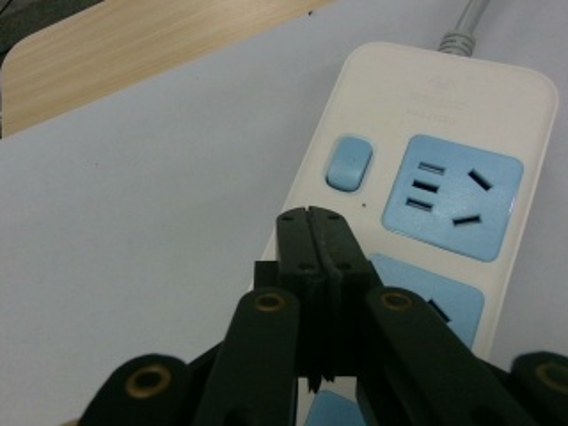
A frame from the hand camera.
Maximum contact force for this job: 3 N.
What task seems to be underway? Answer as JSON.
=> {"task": "possibly pressing the switch on a power strip with the gripper"}
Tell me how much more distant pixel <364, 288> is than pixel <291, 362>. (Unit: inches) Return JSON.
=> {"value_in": 0.8}
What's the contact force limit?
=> The contact force limit is 3 N.
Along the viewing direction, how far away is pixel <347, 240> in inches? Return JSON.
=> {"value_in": 3.4}
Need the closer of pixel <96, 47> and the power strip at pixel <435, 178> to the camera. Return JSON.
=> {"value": "power strip at pixel <435, 178>"}
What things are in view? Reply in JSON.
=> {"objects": ["power strip", "switch", "sockets", "cable", "robot gripper", "white surface", "wood-look surface"]}
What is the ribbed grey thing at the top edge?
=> A power cable
